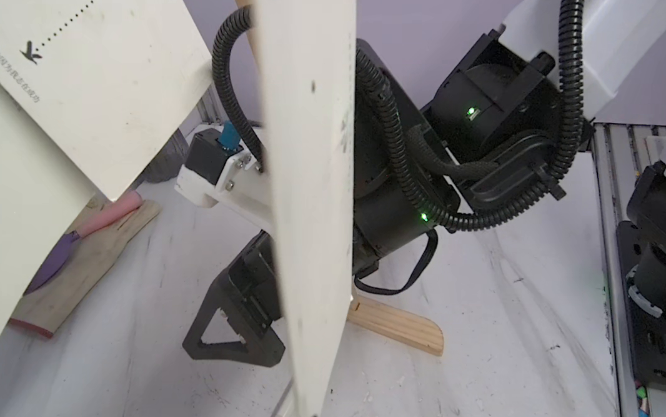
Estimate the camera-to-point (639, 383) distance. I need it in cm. 40.5 centimeters.
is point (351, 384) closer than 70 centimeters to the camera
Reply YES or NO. YES.
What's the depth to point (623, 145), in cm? 64.3 centimeters.
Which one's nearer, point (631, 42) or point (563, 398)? Point (631, 42).
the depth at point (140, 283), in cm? 56.9 centimeters.
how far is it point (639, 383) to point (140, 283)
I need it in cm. 57.7 centimeters.
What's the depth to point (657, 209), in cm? 37.4 centimeters.
